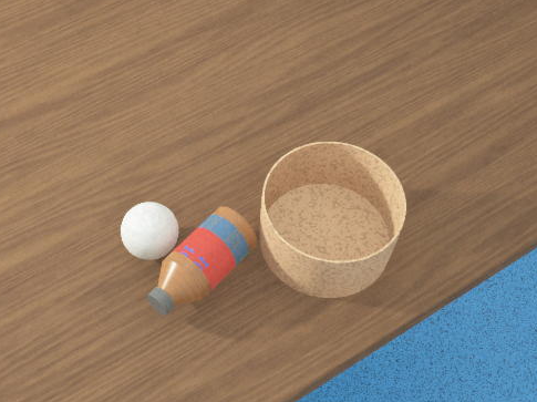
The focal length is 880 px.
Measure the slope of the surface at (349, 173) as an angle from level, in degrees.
89°
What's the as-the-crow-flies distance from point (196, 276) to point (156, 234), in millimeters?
68 millimeters
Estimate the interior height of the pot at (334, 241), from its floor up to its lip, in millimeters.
83 millimeters
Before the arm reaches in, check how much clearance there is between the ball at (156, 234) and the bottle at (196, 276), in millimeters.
6 millimeters
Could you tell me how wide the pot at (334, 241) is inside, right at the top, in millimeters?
155 millimeters
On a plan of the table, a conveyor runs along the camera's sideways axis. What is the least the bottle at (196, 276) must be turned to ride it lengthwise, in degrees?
50°
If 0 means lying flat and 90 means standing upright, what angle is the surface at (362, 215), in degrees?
0°
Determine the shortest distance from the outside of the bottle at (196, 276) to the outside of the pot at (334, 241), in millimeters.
7 millimeters
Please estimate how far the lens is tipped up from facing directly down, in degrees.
33°
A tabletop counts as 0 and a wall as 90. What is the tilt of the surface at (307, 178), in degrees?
87°
